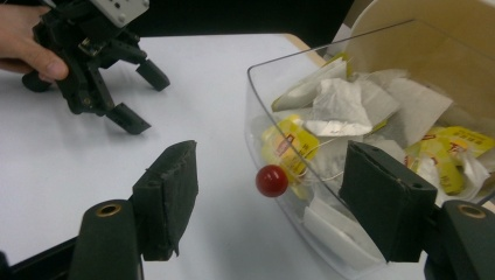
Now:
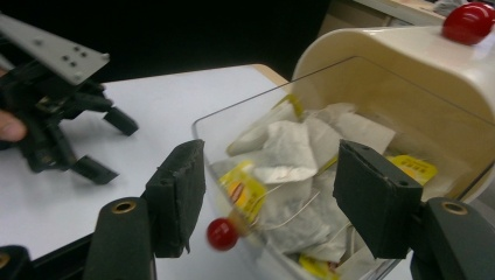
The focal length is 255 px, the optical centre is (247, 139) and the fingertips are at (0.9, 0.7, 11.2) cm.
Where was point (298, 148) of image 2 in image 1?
[351, 105]
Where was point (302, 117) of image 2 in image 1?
[351, 79]
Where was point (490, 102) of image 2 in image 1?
out of view
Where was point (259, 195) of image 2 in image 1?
[311, 147]
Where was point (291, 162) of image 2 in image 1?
[345, 118]
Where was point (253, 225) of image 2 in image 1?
[302, 176]
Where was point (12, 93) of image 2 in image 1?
[56, 32]
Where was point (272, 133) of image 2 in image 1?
[323, 90]
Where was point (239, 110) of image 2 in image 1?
[288, 64]
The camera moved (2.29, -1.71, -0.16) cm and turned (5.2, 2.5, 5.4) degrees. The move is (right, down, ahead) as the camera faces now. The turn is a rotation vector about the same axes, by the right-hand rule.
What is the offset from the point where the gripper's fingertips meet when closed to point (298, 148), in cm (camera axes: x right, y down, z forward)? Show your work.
In image 1: (351, 105)
Lens distortion: small
Corrected for the turn = (351, 105) rotated by (-5.2, -2.5, -5.4) degrees = (335, 120)
Disparity in x = 335 - 298 = 37 px
Pixels from centre = 335 - 247 = 88 px
Depth = (focal length × move right - pixels from centre × move ahead) / disparity = (255 × 2.29 - 88 × (-0.16)) / 37 = (583.95 - (-14.08)) / 37 = 598.03 / 37 = 16.2 cm
Right of the camera = (x - centre x) × depth / focal length = (298 - 247) × 16.2 / 255 = 3.2 cm
Down from the camera = (y - centre y) × depth / focal length = (148 - 139) × 16.2 / 255 = 0.6 cm
From the fingertips = (right, down, depth) - fingertips = (3.2, 0.6, 16.2) - (0.9, 0.7, 11.2) = (2.3, -0.1, 5.0) cm
Would the fingertips close on that exact spot? no
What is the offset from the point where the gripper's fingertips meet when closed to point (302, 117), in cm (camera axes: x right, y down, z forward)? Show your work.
In image 1: (351, 79)
Lens distortion: small
Corrected for the turn = (351, 79) rotated by (-5.2, -2.5, -5.4) degrees = (332, 95)
Disparity in x = 332 - 302 = 30 px
Pixels from centre = 332 - 247 = 85 px
Depth = (focal length × move right - pixels from centre × move ahead) / disparity = (255 × 2.29 - 85 × (-0.16)) / 30 = (583.95 - (-13.6)) / 30 = 597.55 / 30 = 19.9 cm
Right of the camera = (x - centre x) × depth / focal length = (302 - 247) × 19.9 / 255 = 4.3 cm
Down from the camera = (y - centre y) × depth / focal length = (117 - 139) × 19.9 / 255 = -1.7 cm
From the fingertips = (right, down, depth) - fingertips = (4.3, -1.7, 19.9) - (0.9, 0.7, 11.2) = (3.4, -2.4, 8.7) cm
Would the fingertips close on that exact spot? no
